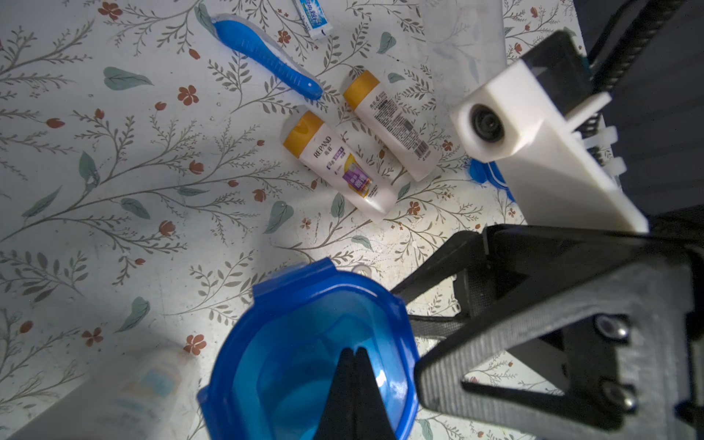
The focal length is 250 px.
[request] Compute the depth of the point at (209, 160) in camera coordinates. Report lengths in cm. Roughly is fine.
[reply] It's about 22 centimetres away.
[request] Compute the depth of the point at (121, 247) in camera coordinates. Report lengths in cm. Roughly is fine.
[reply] It's about 19 centimetres away.
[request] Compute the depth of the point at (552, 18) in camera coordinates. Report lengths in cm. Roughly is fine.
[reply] It's about 39 centimetres away.
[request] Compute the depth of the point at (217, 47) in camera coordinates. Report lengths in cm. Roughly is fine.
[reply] It's about 23 centimetres away.
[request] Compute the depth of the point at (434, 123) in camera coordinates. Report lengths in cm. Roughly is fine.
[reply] It's about 30 centimetres away.
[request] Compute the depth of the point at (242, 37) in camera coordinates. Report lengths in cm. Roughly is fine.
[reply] It's about 22 centimetres away.
